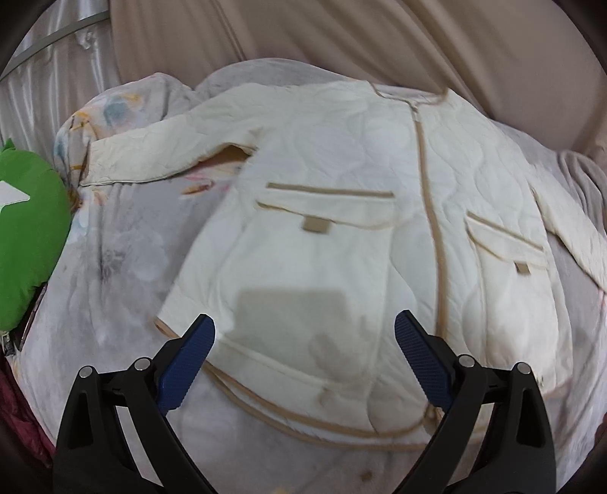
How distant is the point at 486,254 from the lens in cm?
21.1

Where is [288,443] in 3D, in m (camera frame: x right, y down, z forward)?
(-0.011, 0.160, 0.141)

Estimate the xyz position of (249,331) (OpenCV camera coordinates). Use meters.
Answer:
(-0.046, 0.074, 0.193)

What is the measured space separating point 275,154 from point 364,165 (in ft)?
0.410

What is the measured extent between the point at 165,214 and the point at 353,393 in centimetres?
31.0

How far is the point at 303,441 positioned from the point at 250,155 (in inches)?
14.91

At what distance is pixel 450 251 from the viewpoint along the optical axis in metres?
0.220

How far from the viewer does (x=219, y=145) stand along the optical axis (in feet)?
1.005

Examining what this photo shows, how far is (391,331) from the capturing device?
7.05 inches

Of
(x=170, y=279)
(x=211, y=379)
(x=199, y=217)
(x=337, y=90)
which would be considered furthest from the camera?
(x=337, y=90)

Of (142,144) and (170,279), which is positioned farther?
(142,144)

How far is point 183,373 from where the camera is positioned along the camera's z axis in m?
0.073

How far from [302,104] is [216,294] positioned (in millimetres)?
372

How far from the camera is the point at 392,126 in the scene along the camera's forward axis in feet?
1.104

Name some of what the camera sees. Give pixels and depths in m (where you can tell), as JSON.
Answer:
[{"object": "grey floral blanket", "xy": [114, 266], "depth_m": 0.232}, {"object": "cream quilted jacket", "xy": [342, 247], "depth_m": 0.221}, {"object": "green cushion", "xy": [27, 236]}]

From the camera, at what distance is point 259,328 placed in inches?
7.61

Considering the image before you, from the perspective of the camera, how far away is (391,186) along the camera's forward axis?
27.8 cm
